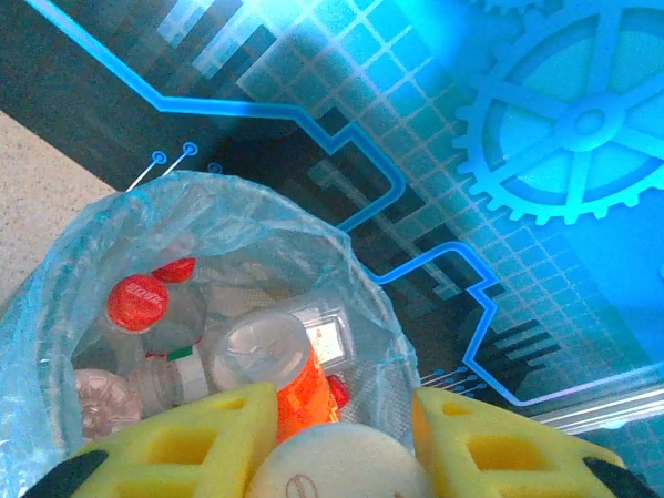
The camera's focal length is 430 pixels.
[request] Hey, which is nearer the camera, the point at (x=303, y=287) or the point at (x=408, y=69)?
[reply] The point at (x=303, y=287)
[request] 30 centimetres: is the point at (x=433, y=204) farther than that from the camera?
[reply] Yep
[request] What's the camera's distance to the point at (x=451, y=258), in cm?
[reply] Around 61.3 centimetres
